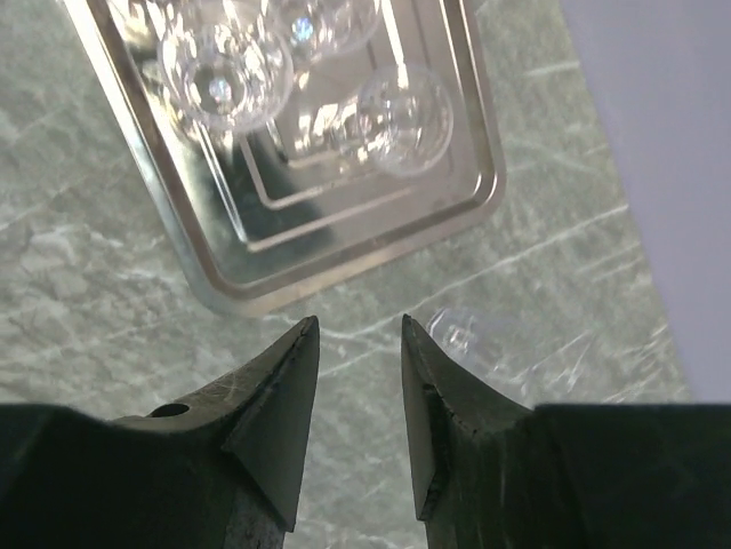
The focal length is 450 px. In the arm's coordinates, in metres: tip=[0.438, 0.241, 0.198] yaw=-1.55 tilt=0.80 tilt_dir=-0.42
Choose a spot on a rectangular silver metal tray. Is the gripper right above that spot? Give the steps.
Rectangular silver metal tray: pixel (270, 225)
Spot straight below the gripper: (264, 259)
Error right in the picture ≈ 0.004 m
Error up in the picture ≈ 0.023 m
Picture right, in the arm's axes = (cos(yaw), sin(yaw)) = (cos(-1.55), sin(-1.55)) = (0.021, -1.000)
Picture up, in the arm's axes = (-sin(yaw), cos(yaw)) = (1.000, 0.021)
Move = error right · picture right + error up · picture up = 0.004 · (0.021, -1.000) + 0.023 · (1.000, 0.021) = (0.023, -0.004) m
Target = tip + move = (0.438, 0.241) + (0.023, -0.004) = (0.461, 0.237) m
Distance to move = √(0.023² + (-0.004)²) = 0.023 m
Lined up (within 0.02 m)? 0.023 ≥ 0.02, so no
